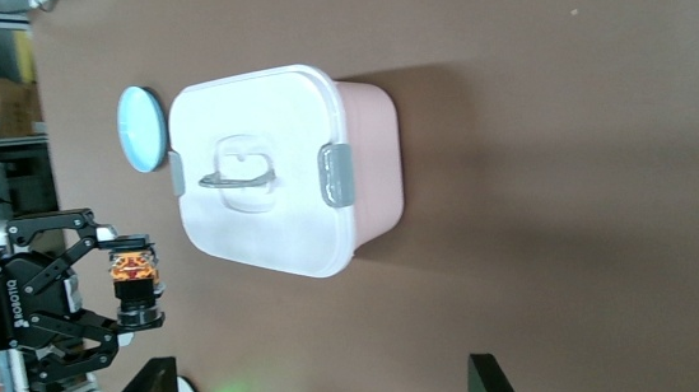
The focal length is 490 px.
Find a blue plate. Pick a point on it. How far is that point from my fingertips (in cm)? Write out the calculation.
Where the fingertips would meet: pixel (323, 364), depth ≈ 16.4 cm
Blue plate: pixel (141, 122), depth ≈ 106.7 cm
Ahead = object depth − fingertip depth = 106.7 − 16.4 = 90.3 cm
Right of the fingertips ≈ -45.4 cm
Down from the fingertips ≈ -19.6 cm
Straight-line distance = √(ahead² + right² + down²) = √(90.3² + (-45.4)² + (-19.6)²) = 103.0 cm
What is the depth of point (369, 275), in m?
0.712
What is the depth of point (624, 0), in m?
0.447
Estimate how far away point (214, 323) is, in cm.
102.1
